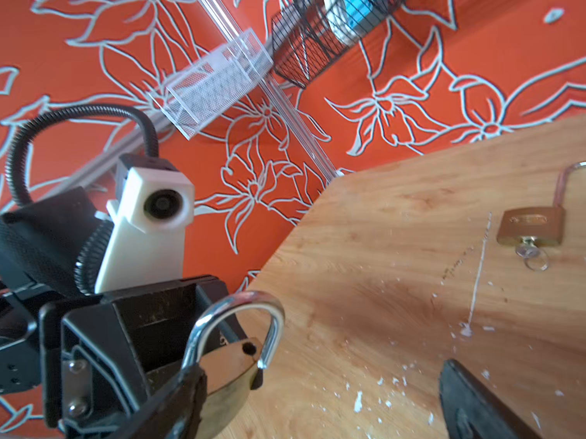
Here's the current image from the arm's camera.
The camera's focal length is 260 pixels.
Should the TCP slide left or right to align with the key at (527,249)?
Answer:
right
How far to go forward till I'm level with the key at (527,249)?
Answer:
18.2 centimeters
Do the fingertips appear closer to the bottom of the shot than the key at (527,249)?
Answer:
yes
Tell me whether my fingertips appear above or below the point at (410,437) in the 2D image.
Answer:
above
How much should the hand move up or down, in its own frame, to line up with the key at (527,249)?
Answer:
down: 6.5 centimeters
